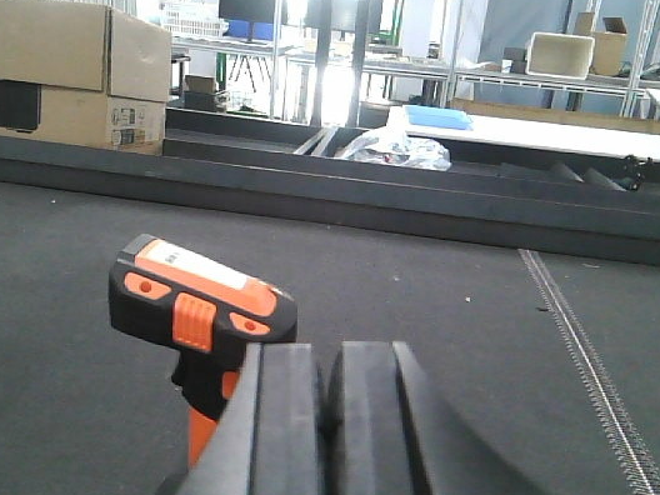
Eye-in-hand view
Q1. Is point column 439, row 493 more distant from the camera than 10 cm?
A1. No

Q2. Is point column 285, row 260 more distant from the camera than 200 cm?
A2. No

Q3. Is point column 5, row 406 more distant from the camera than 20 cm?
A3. Yes

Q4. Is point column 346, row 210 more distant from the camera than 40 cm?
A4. Yes

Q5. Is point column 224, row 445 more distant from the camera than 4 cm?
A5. Yes

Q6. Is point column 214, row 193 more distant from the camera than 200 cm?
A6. No

